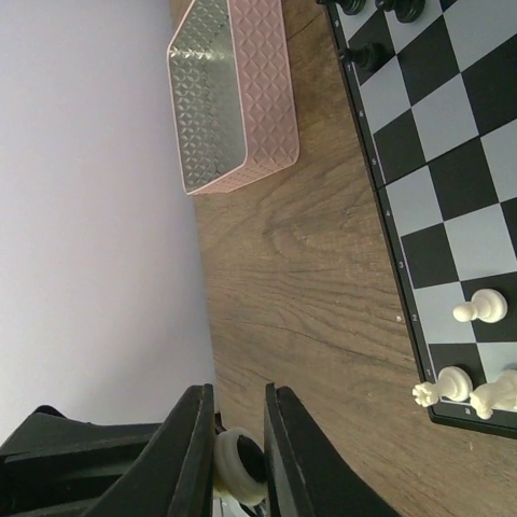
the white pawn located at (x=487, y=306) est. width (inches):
0.5
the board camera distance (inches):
7.8
